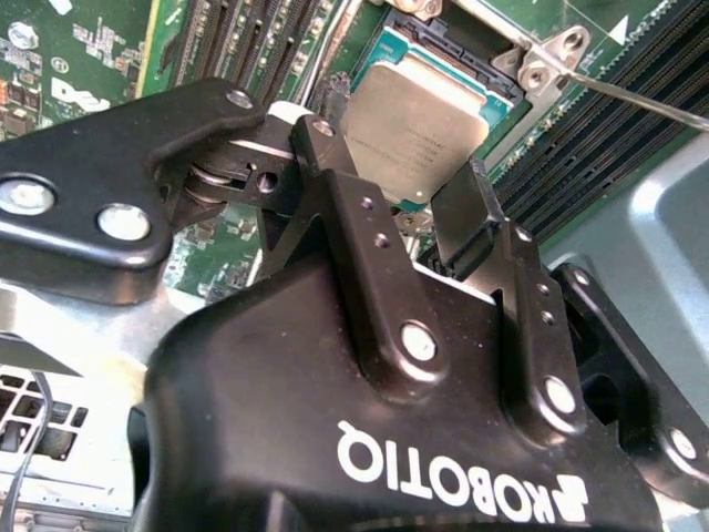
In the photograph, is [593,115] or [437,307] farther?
[593,115]

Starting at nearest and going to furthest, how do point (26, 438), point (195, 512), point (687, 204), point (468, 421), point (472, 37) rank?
point (195, 512) → point (468, 421) → point (472, 37) → point (687, 204) → point (26, 438)

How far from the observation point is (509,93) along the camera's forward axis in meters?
0.142

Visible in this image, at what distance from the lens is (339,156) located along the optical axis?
98 millimetres

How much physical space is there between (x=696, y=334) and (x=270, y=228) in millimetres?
133

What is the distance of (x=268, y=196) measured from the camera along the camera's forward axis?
10.7 centimetres

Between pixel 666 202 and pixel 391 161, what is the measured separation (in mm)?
109

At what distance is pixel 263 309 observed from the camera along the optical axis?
0.201 ft

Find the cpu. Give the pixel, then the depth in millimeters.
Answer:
(427, 111), 122 millimeters

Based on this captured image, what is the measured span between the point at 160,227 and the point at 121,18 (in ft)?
0.352

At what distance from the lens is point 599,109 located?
14.7cm

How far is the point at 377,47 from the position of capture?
0.127m

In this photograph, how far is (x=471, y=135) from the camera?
0.127 meters

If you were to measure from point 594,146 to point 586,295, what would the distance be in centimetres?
7.8

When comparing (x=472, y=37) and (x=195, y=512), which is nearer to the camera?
(x=195, y=512)

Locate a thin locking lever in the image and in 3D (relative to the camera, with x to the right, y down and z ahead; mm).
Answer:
(643, 100), at (74, -42, 112)

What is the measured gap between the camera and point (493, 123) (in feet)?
0.485

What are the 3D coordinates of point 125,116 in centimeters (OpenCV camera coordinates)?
(-3.9, -2.5, 7.5)

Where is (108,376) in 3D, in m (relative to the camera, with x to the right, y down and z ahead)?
(-0.033, 0.015, 0.059)
